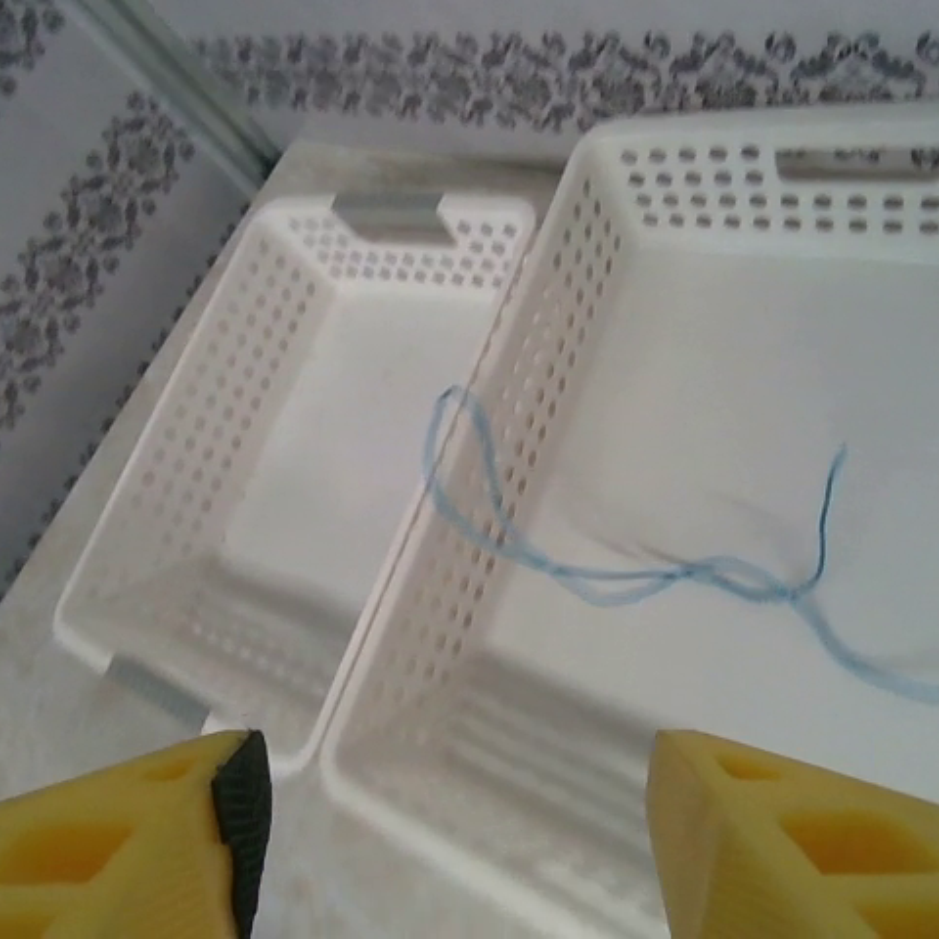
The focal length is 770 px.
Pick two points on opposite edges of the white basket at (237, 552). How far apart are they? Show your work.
Real span ≈ 29.3 cm
Edges: (174, 706), (388, 197)
Span in the image = √((388 - 174)² + (706 - 197)²) = 552 px
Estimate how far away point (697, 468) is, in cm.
37.3
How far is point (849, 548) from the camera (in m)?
0.327
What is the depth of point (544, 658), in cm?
37.3
